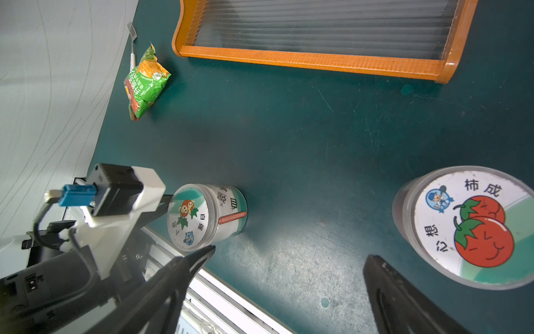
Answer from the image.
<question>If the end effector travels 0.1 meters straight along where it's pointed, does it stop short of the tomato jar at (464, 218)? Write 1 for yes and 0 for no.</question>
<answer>0</answer>
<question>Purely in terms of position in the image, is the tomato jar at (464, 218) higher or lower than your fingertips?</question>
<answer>In the image, the tomato jar at (464, 218) appears higher than the fingertips.</answer>
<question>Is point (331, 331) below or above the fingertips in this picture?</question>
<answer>In the picture, point (331, 331) is below the fingertips.</answer>
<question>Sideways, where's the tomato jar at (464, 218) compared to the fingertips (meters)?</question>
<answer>0.147 meters right to line up with the tomato jar at (464, 218).</answer>
